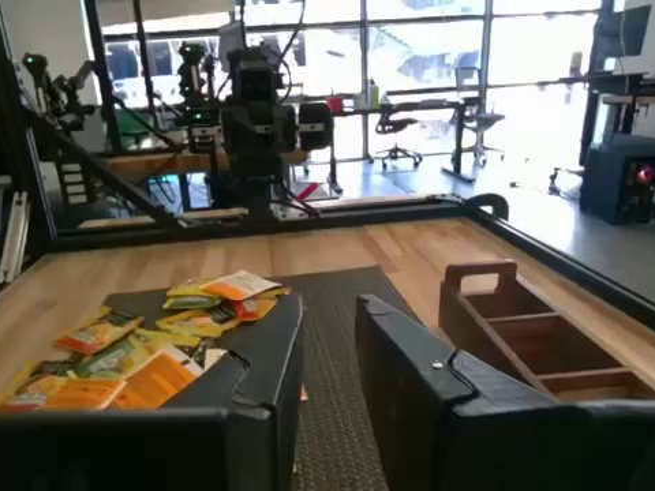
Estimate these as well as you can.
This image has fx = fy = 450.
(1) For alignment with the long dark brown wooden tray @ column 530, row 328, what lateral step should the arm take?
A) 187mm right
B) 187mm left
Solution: A) 187mm right
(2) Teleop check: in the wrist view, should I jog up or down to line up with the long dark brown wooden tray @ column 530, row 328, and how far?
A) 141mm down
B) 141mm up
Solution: A) 141mm down
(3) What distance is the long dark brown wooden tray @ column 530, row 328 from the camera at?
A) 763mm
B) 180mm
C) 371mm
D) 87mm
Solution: C) 371mm
